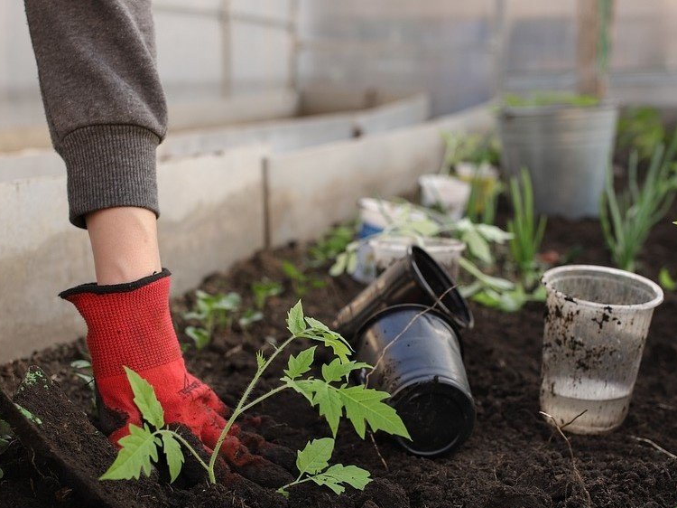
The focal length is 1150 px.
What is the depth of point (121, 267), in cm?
76.6
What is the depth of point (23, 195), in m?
0.927
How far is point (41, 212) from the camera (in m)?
0.945
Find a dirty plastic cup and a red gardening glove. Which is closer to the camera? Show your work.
Dirty plastic cup: pixel (594, 344), depth: about 85.4 cm
Red gardening glove: pixel (153, 357), depth: about 77.0 cm
Comparison: 77.0 < 85.4
Answer: red gardening glove
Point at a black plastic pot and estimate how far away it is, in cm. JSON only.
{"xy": [421, 376], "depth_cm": 80.6}
